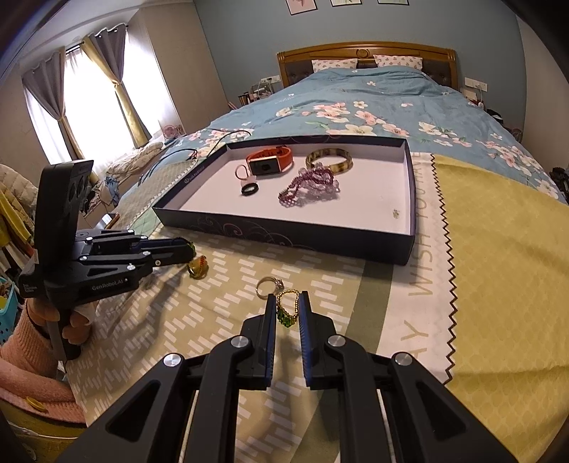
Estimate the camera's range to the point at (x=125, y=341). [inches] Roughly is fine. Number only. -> 6
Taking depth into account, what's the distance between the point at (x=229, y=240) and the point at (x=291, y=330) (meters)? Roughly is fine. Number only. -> 0.12
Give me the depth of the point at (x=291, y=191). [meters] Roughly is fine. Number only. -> 0.25
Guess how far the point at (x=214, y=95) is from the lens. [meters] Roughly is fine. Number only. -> 2.23
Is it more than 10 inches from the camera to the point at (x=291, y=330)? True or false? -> False.
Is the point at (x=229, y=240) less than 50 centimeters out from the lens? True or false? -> True.
